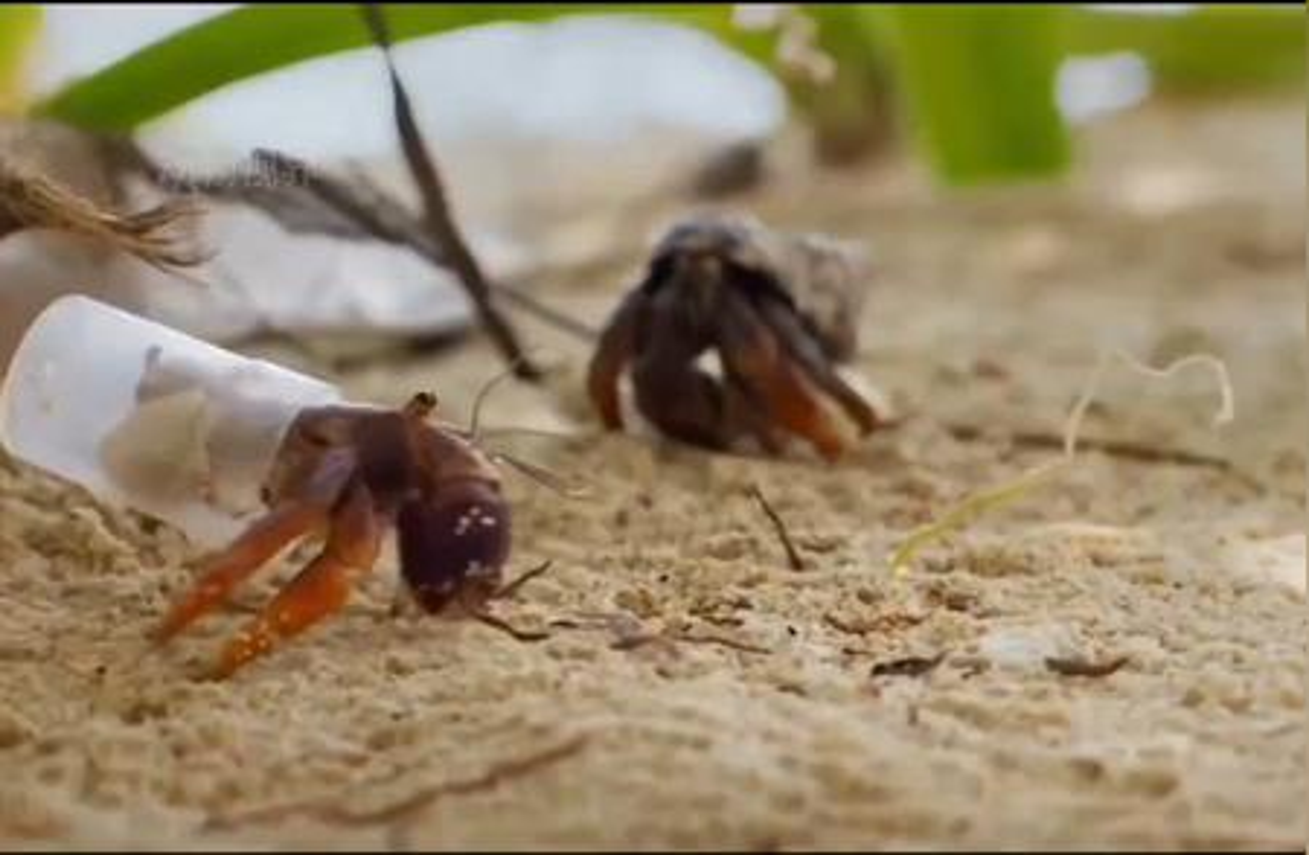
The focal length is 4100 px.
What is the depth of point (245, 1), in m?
0.55
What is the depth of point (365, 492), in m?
0.41
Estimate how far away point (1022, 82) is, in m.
0.67
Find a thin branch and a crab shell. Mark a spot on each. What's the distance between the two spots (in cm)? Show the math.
Thin branch: at (405, 804), depth ≈ 36.1 cm
Crab shell: at (786, 269), depth ≈ 52.5 cm
Difference across the image ≈ 6.6 cm
Depth difference = 52.5 − 36.1 = 16.4 cm
Total distance = √(difference across the image² + depth difference²) = √(6.6² + 16.4²) = 17.7 cm
